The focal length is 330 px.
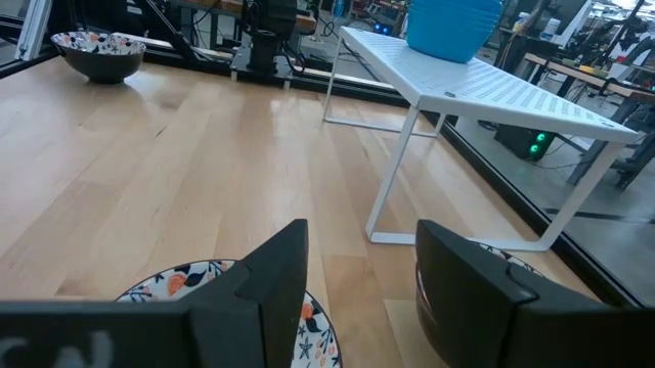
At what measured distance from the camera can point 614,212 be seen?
2221mm

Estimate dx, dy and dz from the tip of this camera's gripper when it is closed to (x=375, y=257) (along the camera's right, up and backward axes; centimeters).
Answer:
(3.5, -5.0, -20.5)

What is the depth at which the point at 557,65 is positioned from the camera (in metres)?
2.04

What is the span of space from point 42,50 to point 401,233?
716mm

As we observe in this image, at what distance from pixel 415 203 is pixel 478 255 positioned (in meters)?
0.36

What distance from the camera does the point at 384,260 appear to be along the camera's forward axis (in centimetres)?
31.3

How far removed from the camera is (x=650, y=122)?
2.51 m

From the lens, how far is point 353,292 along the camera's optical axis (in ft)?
0.88

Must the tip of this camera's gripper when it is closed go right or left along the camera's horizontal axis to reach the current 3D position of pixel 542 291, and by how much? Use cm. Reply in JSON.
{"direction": "right", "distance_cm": 2.9}

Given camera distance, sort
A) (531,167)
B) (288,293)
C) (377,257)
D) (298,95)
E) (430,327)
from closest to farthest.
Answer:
(288,293)
(430,327)
(377,257)
(298,95)
(531,167)

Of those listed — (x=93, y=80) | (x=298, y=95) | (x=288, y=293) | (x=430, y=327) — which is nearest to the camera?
(x=288, y=293)

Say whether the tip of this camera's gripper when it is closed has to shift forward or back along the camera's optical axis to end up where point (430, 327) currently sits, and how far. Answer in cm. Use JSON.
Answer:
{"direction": "forward", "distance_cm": 14.8}

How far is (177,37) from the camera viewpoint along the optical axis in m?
0.67

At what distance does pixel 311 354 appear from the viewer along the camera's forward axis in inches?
8.34

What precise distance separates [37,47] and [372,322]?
725 millimetres

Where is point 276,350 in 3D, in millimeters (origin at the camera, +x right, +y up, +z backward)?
(-11, -35, -70)

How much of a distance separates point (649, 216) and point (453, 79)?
2.89 m

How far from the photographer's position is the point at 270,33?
64.7 cm

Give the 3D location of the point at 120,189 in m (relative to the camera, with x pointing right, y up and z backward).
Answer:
(-0.198, -0.004, -0.314)

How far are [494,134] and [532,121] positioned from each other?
2.99 meters

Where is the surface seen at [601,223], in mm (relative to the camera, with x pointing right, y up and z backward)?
(1721, -239, -2058)

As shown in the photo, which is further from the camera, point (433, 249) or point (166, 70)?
point (166, 70)

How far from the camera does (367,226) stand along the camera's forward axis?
0.34 metres

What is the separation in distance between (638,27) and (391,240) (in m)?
2.85

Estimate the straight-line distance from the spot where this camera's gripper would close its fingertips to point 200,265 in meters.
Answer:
0.17

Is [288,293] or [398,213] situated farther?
[398,213]

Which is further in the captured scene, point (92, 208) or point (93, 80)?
point (93, 80)
